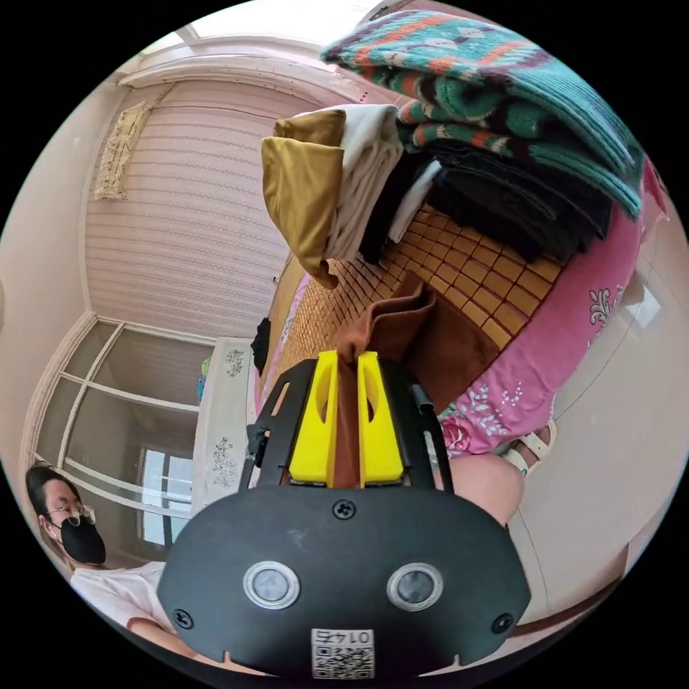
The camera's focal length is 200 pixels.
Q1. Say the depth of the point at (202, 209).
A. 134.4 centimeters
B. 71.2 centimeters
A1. A

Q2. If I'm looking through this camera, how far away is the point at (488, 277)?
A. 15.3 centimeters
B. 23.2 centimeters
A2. B

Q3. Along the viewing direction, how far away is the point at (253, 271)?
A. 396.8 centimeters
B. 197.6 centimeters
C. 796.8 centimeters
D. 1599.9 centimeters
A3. B

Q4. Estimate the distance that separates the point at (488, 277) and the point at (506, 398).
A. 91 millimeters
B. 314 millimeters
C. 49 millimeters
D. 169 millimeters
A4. D

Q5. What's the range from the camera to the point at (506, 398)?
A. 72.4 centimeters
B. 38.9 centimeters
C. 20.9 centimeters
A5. C

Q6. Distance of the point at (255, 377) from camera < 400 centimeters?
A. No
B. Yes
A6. B

